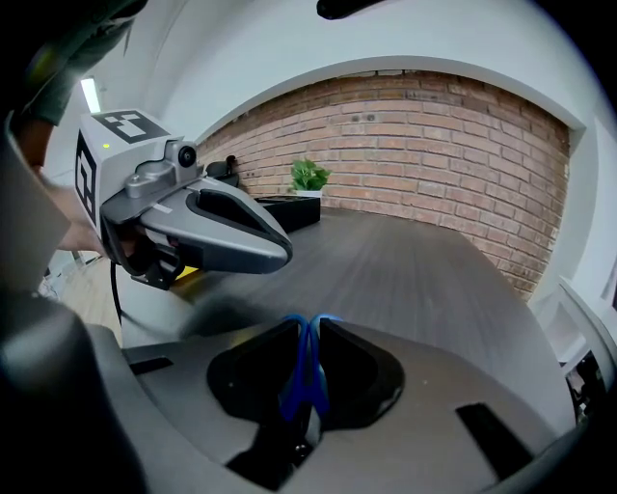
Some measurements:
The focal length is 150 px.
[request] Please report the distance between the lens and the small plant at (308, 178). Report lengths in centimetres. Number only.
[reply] 51.1
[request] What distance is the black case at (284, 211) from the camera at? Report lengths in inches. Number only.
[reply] 14.1
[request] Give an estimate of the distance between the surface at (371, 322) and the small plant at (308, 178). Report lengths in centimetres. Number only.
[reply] 50.9
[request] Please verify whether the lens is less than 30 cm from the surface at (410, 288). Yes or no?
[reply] Yes.
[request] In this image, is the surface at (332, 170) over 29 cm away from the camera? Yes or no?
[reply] Yes.
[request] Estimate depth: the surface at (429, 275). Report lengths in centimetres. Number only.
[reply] 20.2
